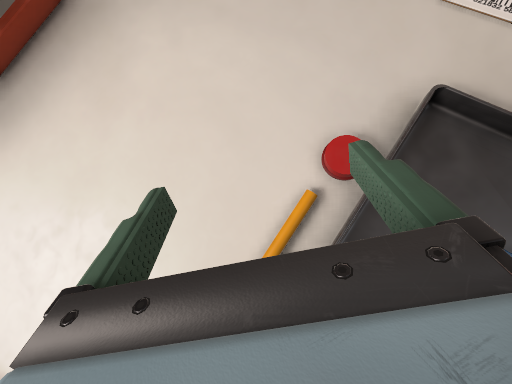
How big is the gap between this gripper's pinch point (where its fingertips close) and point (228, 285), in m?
0.096

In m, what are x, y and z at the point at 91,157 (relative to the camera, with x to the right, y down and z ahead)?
(-0.252, -0.053, 0.384)

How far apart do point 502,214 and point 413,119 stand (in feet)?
0.461

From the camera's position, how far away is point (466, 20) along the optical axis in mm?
329

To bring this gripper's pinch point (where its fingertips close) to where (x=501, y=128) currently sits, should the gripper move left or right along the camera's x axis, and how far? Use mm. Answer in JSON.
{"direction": "right", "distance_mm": 278}

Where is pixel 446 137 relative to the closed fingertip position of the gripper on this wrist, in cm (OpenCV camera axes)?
(22.7, -5.8, 14.7)

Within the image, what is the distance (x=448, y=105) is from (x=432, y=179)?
9.2cm

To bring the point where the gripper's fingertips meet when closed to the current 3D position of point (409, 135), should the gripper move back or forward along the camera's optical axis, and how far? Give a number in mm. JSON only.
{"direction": "forward", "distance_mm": 154}

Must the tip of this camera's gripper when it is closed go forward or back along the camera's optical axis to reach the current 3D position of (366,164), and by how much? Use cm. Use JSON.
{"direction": "back", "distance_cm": 3.5}

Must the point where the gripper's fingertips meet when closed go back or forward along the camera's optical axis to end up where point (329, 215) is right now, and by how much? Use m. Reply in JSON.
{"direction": "forward", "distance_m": 0.154}

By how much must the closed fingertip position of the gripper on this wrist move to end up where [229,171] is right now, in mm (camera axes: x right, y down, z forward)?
(-36, -20, 188)

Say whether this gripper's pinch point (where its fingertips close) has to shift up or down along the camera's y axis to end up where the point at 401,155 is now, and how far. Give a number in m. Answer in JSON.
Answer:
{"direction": "up", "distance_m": 0.037}

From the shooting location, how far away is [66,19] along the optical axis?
17.93 inches

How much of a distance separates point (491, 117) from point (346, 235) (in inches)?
8.12

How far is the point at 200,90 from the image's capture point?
376mm

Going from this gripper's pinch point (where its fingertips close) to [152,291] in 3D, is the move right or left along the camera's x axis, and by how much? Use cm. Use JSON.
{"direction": "left", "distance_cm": 2.8}

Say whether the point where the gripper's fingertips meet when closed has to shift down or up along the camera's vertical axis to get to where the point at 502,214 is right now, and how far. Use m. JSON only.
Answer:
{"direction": "down", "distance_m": 0.032}

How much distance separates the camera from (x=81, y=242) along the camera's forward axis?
35.6 centimetres

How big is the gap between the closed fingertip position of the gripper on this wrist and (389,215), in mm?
76

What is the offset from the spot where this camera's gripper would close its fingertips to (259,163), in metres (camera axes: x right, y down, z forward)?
(0.005, -0.031, 0.183)
